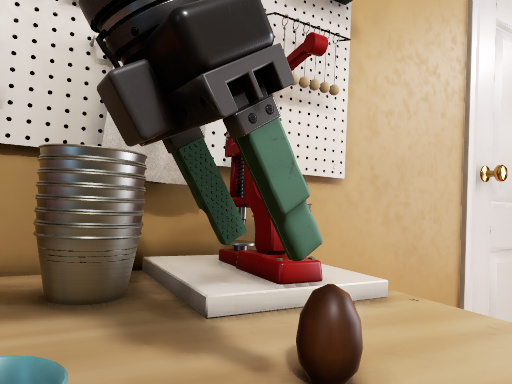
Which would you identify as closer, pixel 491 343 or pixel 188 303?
pixel 491 343

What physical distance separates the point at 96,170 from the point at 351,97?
0.684 meters

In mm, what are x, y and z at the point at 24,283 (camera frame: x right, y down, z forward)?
(-318, 126, 511)

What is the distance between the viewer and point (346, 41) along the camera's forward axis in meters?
0.885

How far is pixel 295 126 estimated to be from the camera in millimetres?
809

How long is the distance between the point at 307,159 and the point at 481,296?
2.719ft

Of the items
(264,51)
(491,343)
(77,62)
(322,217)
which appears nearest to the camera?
(264,51)

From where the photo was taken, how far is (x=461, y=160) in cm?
114.8

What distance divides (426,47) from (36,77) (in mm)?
991

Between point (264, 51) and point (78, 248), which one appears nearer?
point (264, 51)

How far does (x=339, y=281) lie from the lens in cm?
50.4

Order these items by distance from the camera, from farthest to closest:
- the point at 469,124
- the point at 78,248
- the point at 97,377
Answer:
the point at 469,124, the point at 78,248, the point at 97,377

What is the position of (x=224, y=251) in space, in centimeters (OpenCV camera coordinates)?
(-5.2, 9.8, 61.5)

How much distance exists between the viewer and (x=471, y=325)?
1.366ft

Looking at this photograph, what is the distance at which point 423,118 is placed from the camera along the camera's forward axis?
105.8 cm

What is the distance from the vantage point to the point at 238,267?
0.553m

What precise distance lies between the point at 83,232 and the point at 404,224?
848mm

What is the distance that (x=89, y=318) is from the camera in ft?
1.237

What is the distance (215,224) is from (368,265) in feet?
2.537

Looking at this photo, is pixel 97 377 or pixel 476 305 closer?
pixel 97 377

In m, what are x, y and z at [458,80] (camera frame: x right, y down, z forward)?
(0.622, -0.342, 1.143)

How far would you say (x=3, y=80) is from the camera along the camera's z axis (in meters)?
0.545

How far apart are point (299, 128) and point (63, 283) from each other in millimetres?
559
